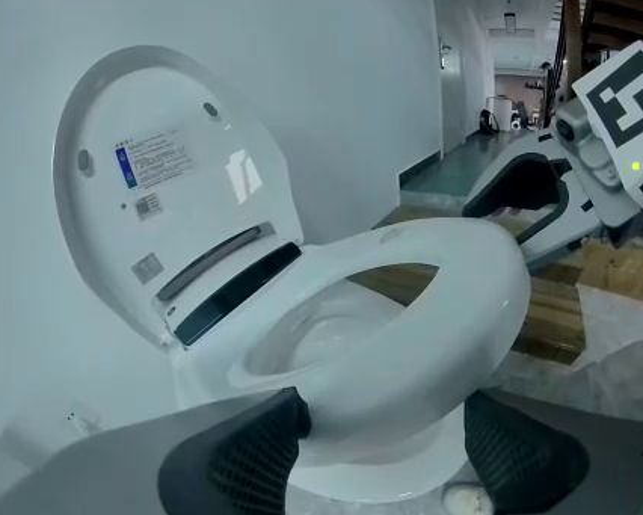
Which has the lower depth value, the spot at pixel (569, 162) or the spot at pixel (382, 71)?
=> the spot at pixel (569, 162)
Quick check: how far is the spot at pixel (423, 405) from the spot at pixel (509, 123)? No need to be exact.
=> 5.65 m
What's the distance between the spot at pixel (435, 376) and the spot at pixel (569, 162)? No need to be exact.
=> 0.18 m
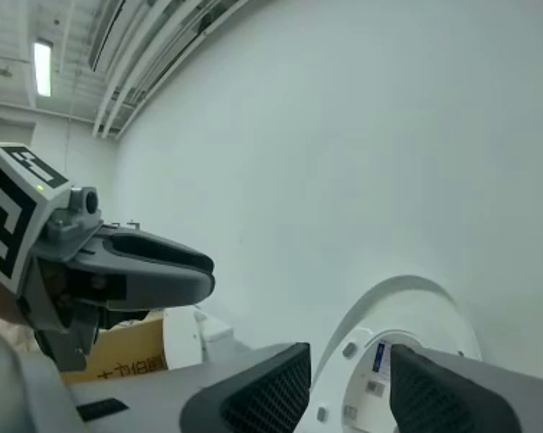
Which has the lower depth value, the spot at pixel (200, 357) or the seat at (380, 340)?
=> the seat at (380, 340)
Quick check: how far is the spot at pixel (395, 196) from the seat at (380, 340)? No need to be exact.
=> 0.40 m
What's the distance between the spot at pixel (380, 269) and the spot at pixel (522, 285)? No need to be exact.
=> 0.38 m
